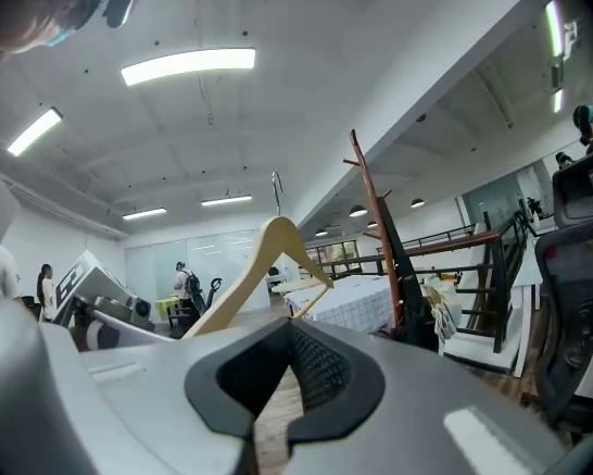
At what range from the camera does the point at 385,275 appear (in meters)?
1.718

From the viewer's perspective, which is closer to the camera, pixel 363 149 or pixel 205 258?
pixel 363 149

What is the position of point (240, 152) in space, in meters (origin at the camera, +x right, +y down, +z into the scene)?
(-1.233, -1.895, 3.313)

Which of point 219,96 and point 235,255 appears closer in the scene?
point 219,96

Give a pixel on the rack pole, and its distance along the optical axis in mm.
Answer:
(382, 230), 697 mm

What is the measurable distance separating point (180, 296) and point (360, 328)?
3577mm

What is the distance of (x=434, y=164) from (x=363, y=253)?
4.235m

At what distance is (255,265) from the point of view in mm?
170

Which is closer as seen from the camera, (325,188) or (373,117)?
(373,117)

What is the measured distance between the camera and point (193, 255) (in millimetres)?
4311

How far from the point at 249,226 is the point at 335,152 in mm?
3424

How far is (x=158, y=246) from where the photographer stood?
4.072 metres

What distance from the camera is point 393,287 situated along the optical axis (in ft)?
2.160

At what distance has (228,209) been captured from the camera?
489.8 centimetres

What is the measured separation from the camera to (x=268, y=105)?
7.630 feet

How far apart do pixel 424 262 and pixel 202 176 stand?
7322 millimetres

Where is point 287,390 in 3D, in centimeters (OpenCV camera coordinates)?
(-7.0, 136.4, 114.2)

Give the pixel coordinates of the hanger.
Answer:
[256,269]

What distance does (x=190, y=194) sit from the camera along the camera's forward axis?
13.552 feet
